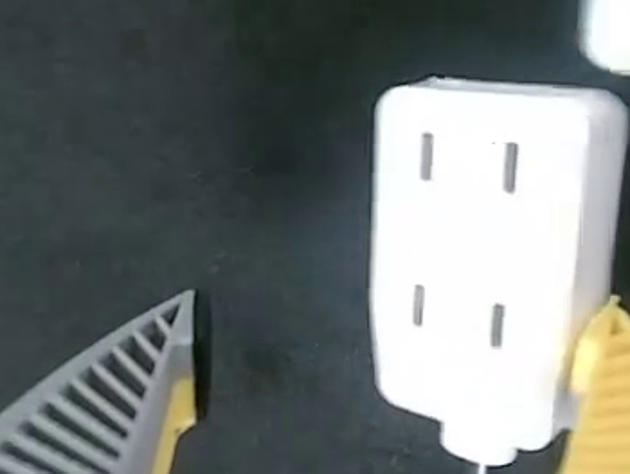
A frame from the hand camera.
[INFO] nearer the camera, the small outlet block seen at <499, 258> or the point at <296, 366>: the small outlet block seen at <499, 258>
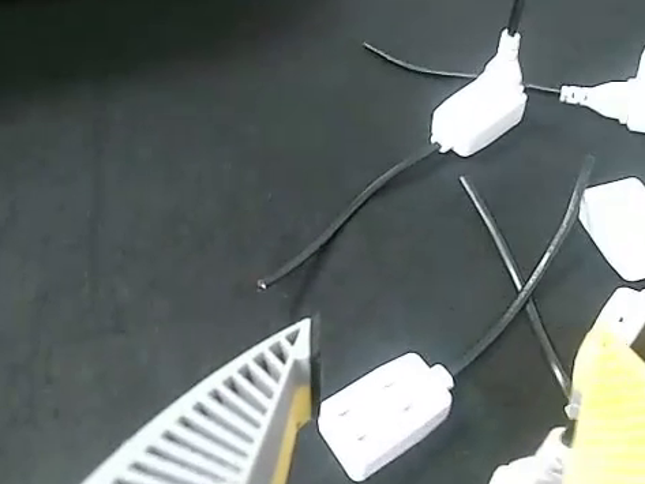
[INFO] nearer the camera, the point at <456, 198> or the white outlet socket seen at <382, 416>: the white outlet socket seen at <382, 416>
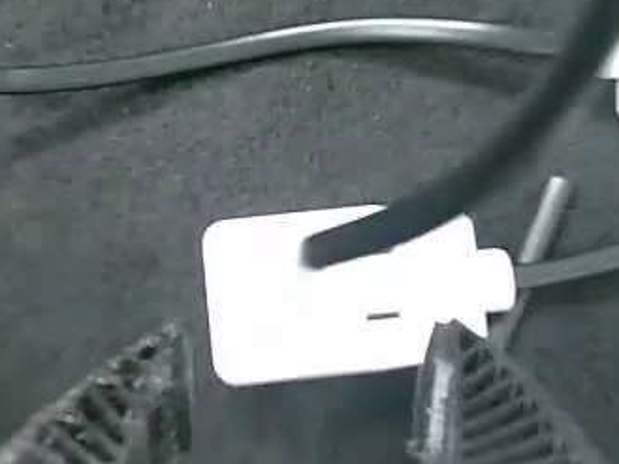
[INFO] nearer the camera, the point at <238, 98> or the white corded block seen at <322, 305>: the white corded block seen at <322, 305>
